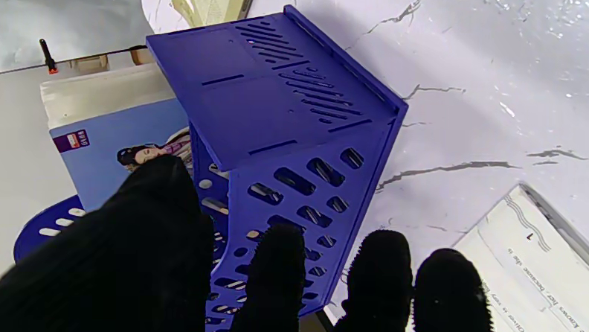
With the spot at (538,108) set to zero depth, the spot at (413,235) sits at 9.3 cm.
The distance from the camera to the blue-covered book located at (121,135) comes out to 29.3 cm.
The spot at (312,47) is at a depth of 33.0 cm.
